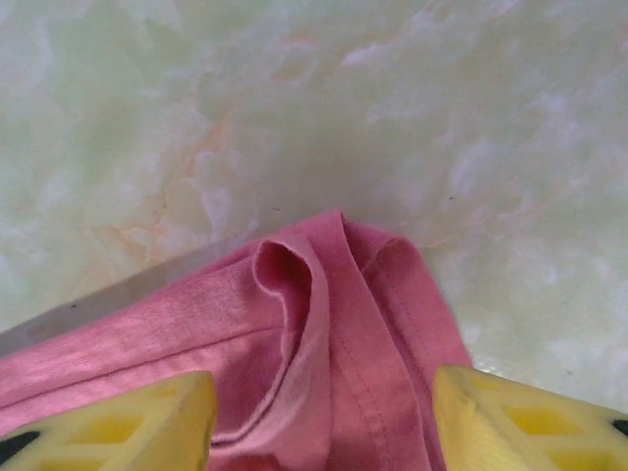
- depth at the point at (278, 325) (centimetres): 12.8
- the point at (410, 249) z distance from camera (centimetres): 12.9
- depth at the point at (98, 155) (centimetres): 14.1
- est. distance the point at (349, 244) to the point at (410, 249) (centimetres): 2.1
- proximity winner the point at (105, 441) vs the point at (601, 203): point at (105, 441)
